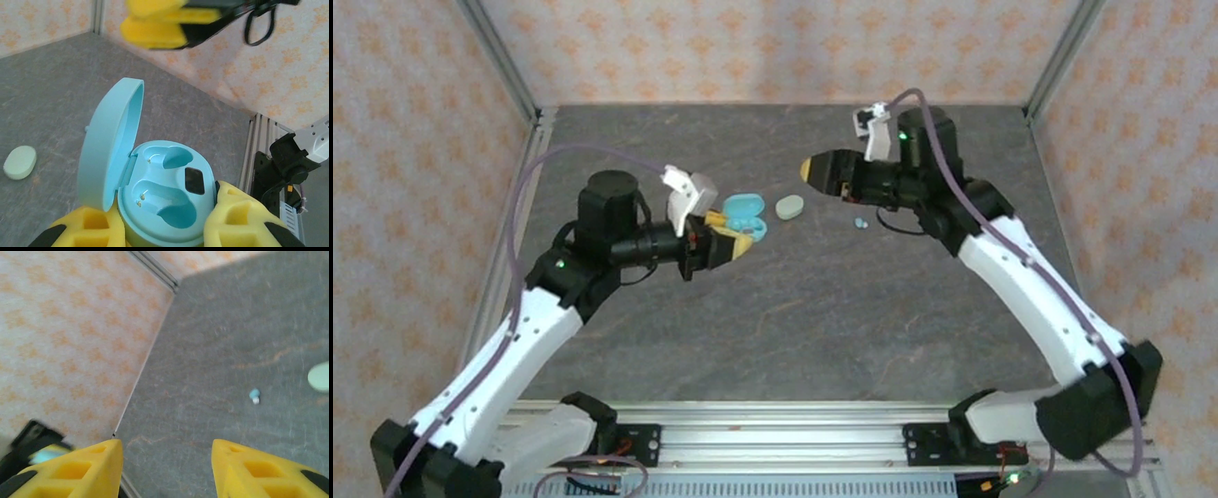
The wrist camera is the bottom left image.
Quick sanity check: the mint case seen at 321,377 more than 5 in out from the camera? yes
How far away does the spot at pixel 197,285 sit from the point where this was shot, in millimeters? about 683 mm
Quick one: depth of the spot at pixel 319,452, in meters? about 0.295 m
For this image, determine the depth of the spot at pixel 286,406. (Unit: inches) about 13.8 in
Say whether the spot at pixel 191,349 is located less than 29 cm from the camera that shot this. no
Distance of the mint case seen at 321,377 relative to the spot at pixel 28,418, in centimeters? about 76.1 cm
